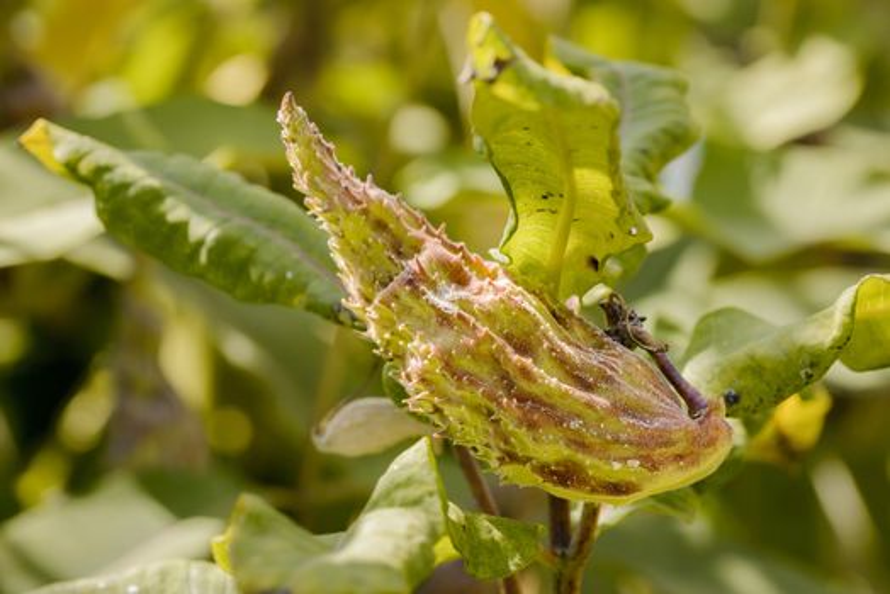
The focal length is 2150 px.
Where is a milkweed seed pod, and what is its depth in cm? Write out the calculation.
Position in the image: (500, 350)
Opposite edges: (279, 119), (680, 486)
Size in pixels = √((680 - 279)² + (486 - 119)²) = 544 px
Real size ≈ 9.5 cm
Distance from the camera = focal length · real size / size in pixels = 2150 · 9.5 / 544 = 37.5 cm
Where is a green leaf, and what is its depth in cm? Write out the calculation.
Position in the image: (199, 219)
Opposite edges: (26, 134), (338, 291)
Size in pixels = √((338 - 26)² + (291 - 134)²) = 349 px
Real size ≈ 7.1 cm
Distance from the camera = focal length · real size / size in pixels = 2150 · 7.1 / 349 = 43.7 cm
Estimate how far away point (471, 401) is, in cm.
37.2
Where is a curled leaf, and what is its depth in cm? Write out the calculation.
Position in the image: (551, 163)
Opposite edges: (486, 14), (595, 282)
Size in pixels = √((595 - 486)² + (282 - 14)²) = 289 px
Real size ≈ 5.2 cm
Distance from the camera = focal length · real size / size in pixels = 2150 · 5.2 / 289 = 38.7 cm
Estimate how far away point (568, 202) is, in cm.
39.5
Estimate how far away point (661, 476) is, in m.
0.374
